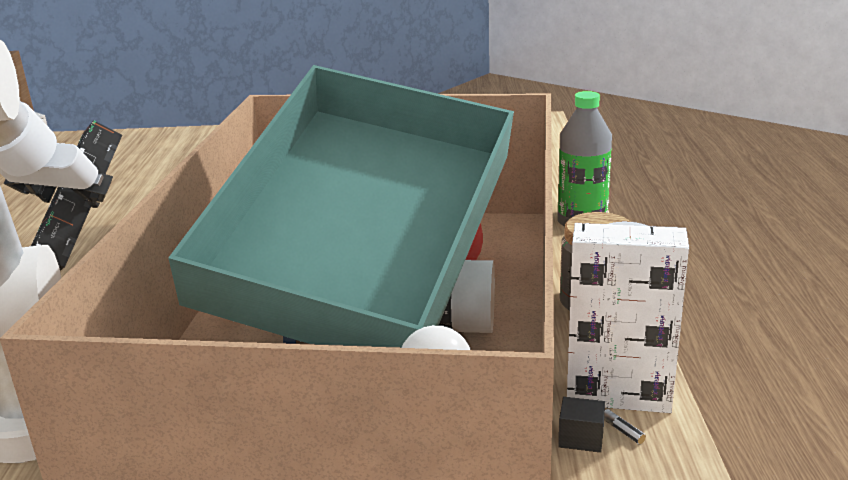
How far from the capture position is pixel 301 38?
148.66 inches

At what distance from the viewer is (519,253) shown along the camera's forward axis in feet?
3.541

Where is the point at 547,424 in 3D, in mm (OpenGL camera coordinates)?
(86, -129, -604)

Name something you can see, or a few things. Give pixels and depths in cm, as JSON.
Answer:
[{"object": "battery", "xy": [624, 427], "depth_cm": 76.1}]

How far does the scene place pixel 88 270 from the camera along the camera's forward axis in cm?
74.3

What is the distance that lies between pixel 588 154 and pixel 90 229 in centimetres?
68.7

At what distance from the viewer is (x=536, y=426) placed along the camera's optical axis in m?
0.606

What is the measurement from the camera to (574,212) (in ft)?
3.708

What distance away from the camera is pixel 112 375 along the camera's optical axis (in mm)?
634

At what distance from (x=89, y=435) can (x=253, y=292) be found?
0.173 m

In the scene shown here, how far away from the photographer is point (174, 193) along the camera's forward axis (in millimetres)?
915

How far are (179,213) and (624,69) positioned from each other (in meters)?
3.753

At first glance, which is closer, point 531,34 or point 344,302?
point 344,302

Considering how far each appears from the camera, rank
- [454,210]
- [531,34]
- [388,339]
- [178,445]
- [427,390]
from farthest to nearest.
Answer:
[531,34], [454,210], [388,339], [178,445], [427,390]

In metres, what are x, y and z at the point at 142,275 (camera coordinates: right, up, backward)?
(-0.274, -0.035, -0.845)

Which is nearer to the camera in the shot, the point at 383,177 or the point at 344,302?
the point at 344,302

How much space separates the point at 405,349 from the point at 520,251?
0.509 m

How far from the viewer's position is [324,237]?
863mm
